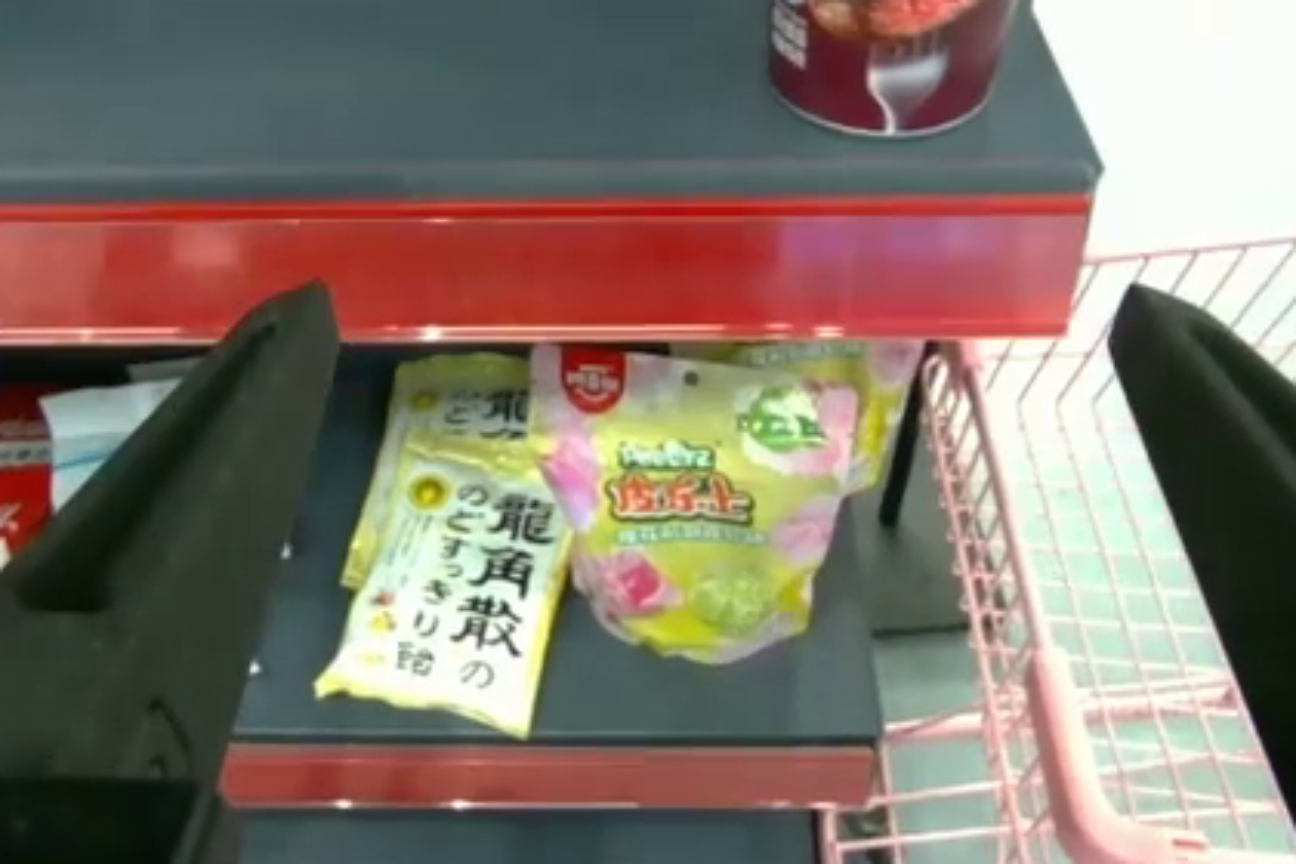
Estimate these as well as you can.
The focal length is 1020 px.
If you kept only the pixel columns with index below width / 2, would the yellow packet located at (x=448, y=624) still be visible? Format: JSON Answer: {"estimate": "yes"}
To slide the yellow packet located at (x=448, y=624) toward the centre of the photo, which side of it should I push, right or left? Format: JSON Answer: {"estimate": "left"}
